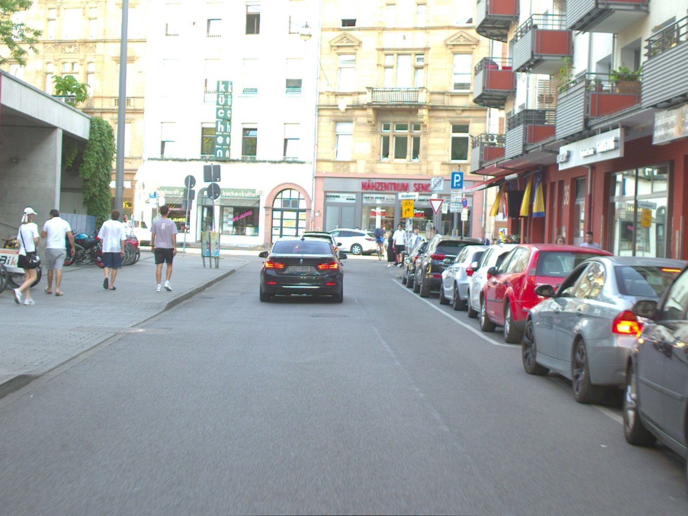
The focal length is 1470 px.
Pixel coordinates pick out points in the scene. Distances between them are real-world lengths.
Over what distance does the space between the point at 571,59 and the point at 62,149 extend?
51.4 feet

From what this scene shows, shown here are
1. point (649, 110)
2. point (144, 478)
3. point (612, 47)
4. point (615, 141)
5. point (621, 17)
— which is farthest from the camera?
point (612, 47)

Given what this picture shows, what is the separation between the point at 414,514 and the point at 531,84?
47826 mm

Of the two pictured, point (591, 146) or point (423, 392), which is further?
point (591, 146)

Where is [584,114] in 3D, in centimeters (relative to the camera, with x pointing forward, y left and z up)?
(3576, -584, 347)

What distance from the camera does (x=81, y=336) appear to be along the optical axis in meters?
19.7

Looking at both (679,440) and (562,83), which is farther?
(562,83)

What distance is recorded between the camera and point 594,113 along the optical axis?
34377 millimetres

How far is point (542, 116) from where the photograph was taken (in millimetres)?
43961

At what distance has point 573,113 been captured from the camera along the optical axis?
3717 centimetres

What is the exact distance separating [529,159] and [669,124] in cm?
2097

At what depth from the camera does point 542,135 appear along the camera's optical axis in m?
44.0

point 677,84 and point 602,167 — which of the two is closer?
point 677,84

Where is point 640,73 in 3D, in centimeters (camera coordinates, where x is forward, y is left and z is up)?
(3407, -687, 423)

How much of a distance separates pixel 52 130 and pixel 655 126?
67.5ft

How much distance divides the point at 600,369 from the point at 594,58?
99.0 ft

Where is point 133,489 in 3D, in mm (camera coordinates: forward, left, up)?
(8620, 1228, -1347)

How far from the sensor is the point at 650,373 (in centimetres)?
1074

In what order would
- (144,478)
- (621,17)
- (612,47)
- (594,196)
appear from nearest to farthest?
(144,478) < (621,17) < (612,47) < (594,196)

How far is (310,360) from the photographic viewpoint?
17129 millimetres

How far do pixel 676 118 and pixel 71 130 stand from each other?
75.4 feet

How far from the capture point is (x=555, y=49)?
4394 centimetres

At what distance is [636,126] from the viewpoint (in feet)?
105
